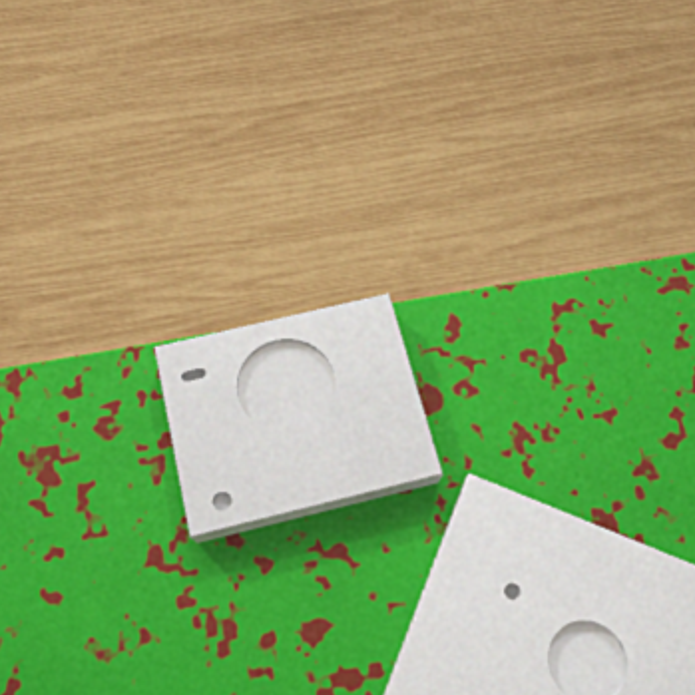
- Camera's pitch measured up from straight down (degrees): 22°
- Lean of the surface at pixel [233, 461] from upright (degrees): 90°
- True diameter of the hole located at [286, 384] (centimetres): 4 centimetres
